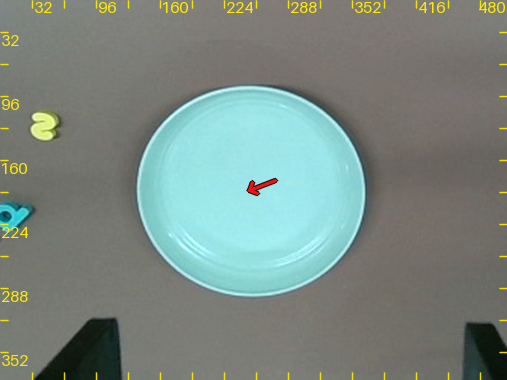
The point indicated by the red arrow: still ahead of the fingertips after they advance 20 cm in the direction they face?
yes

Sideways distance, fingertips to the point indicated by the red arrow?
6.4 cm left

